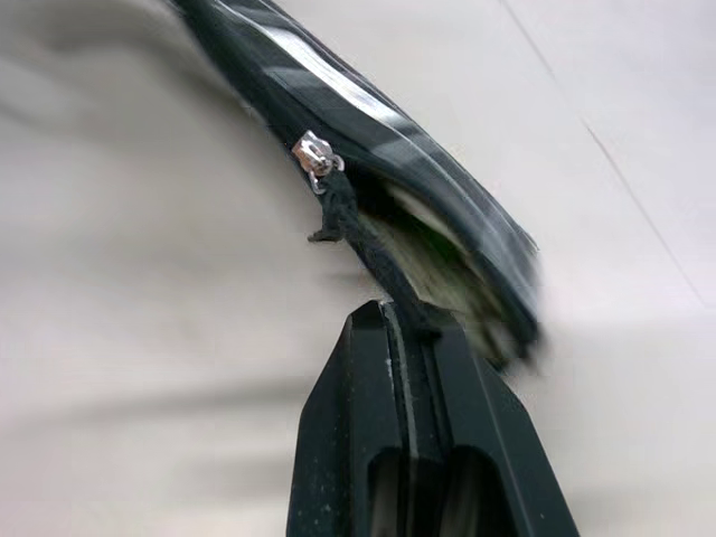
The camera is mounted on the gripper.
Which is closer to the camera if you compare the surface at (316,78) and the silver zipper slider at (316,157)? silver zipper slider at (316,157)
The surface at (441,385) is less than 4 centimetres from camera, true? no
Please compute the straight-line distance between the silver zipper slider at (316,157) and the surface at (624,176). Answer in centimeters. 23.9
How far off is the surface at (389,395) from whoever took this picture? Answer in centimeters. 6.3
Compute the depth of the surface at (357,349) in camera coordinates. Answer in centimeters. 7.0
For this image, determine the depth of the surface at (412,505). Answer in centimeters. 6.2
